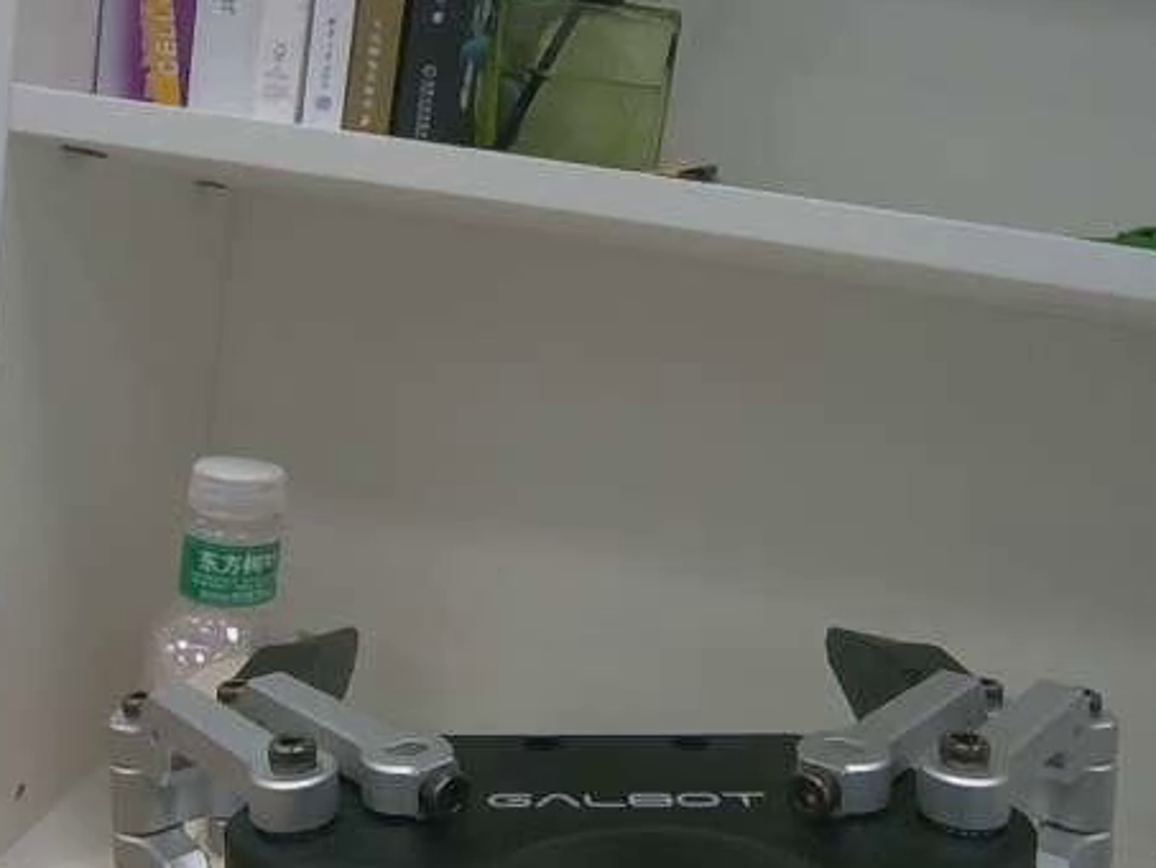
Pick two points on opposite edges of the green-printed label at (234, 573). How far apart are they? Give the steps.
Real span ≈ 3.9 cm
Endpoints: (182, 570), (277, 576)
Span in the image = √((277 − 182)² + (576 − 570)²) = 95 px
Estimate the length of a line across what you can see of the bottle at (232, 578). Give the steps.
Real span ≈ 4.1 cm
Endpoints: (179, 566), (276, 589)
Span in the image = √((276 − 179)² + (589 − 566)²) = 100 px
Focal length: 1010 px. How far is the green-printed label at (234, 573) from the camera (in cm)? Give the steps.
Distance from the camera = focal length × real span ÷ span in the image = 1010 × 3.9 ÷ 95 = 41.5 cm
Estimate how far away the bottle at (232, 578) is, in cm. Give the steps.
Distance from the camera = focal length × real span ÷ span in the image = 1010 × 4.1 ÷ 100 = 41.4 cm
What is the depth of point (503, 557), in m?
0.640
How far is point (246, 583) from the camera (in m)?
0.425
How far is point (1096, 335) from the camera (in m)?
0.600
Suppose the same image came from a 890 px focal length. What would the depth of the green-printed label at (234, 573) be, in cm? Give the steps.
Distance from the camera = focal length × real span ÷ span in the image = 890 × 3.9 ÷ 95 = 36.5 cm
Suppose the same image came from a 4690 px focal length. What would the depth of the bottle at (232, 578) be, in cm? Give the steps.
Distance from the camera = focal length × real span ÷ span in the image = 4690 × 4.1 ÷ 100 = 192.3 cm
